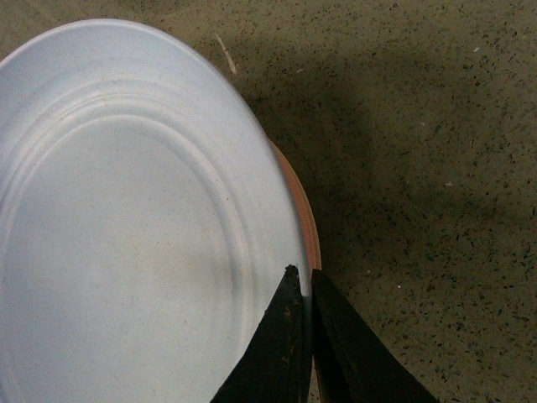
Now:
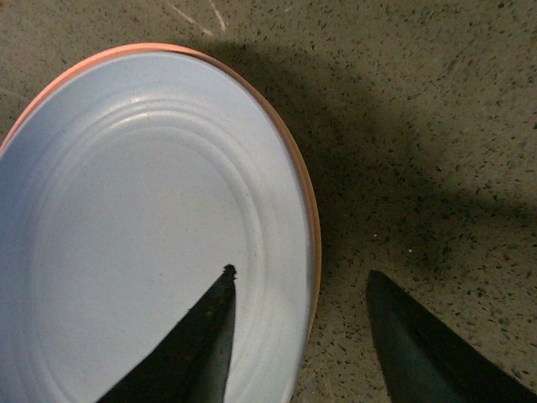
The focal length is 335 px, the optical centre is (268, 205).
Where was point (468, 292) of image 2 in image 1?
[448, 326]
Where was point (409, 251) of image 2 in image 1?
[398, 287]
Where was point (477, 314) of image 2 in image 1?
[456, 345]
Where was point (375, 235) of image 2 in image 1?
[369, 271]
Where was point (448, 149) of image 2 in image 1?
[433, 200]
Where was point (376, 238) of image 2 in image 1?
[369, 273]
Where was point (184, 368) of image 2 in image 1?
on the gripper
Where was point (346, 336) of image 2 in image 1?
hidden
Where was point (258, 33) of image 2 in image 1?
[273, 88]
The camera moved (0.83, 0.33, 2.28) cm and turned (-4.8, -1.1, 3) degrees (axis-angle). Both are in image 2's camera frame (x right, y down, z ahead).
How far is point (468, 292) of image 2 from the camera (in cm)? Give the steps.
Match in image 1: (448, 326)
Lens distortion: small
Corrected for the turn = (448, 326) rotated by (4.8, 1.1, -3) degrees = (457, 287)
Parallax in x = 457 - 468 = -11 px
Pixels from centre = 457 - 268 = 189 px
Depth = (focal length × move right - pixels from centre × move ahead) / parallax = (335 × 0.83 - 189 × 2.28) / (-11) = (278.05 - 430.92) / (-11) = -152.87 / (-11) = 13.9 cm
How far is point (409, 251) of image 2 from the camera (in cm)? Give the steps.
Match in image 1: (398, 287)
Lens distortion: small
Corrected for the turn = (398, 287) rotated by (4.8, 1.1, -3) degrees = (407, 251)
Parallax in x = 407 - 409 = -2 px, too small to triangulate
Depth ≈ 15.0 cm
